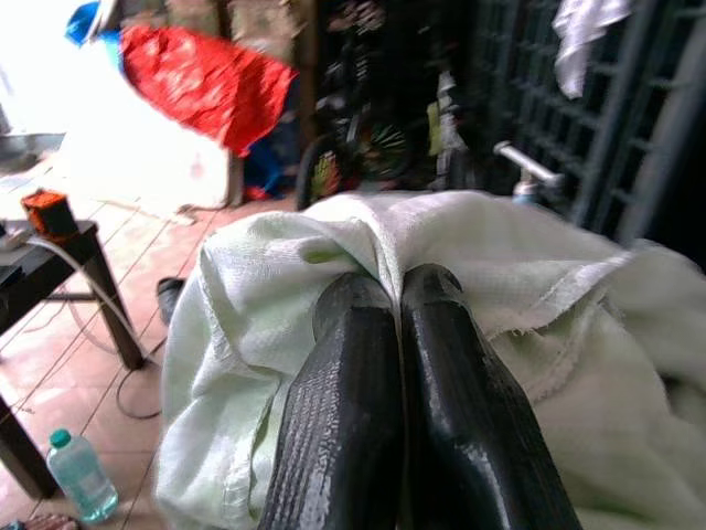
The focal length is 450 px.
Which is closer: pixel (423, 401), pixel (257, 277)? Pixel (423, 401)
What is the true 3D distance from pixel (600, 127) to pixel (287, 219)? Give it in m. 1.074 meters
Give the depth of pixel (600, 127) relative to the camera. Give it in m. 0.976 meters
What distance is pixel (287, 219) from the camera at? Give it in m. 0.105 meters
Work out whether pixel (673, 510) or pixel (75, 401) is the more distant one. Pixel (75, 401)
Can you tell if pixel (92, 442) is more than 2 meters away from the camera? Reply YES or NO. NO
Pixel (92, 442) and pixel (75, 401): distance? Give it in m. 0.127 meters
